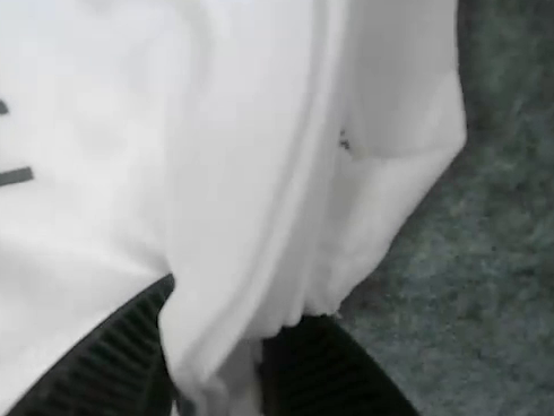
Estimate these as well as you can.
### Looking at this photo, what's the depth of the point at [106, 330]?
about 10 cm

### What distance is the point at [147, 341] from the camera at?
about 10 cm

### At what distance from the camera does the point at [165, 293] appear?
about 12 cm

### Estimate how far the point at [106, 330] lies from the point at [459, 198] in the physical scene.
about 8 cm

